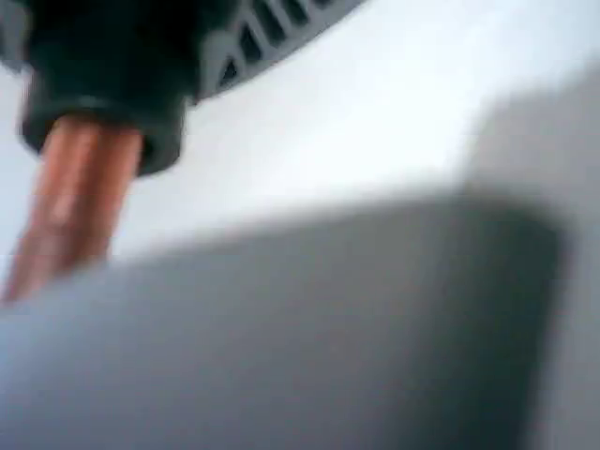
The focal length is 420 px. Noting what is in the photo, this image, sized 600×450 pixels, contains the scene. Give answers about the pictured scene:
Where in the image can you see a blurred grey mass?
(328, 328)

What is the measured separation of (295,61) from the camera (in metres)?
0.283

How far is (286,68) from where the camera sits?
0.282m

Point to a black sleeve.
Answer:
(98, 112)
